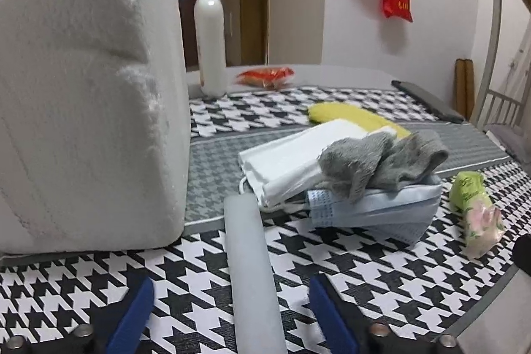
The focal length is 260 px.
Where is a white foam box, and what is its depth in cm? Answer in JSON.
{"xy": [49, 112], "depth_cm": 8.5}
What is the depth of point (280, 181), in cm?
15.4
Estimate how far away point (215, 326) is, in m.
0.120
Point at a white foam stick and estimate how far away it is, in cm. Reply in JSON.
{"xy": [260, 336], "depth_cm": 10.7}
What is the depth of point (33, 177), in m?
0.105
